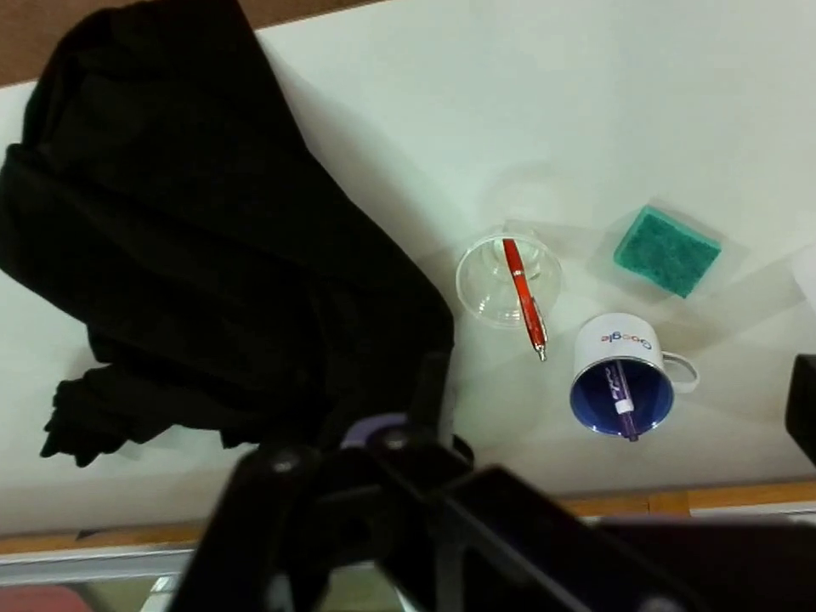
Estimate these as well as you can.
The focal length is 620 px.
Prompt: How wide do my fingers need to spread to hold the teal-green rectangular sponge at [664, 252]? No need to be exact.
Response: That'd be about 6 centimetres.

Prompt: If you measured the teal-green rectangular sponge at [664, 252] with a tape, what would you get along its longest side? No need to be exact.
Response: About 8 centimetres, I think.

